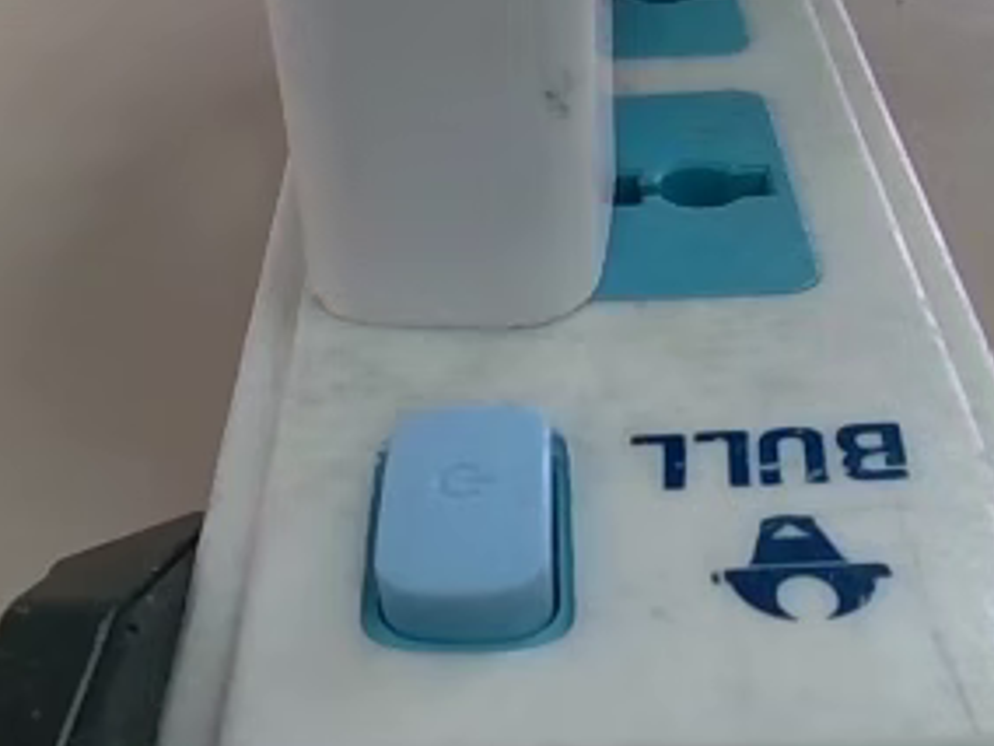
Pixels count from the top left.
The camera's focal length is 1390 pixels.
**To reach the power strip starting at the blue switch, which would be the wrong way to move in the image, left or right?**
Left.

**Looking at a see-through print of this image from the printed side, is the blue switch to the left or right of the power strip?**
Left.

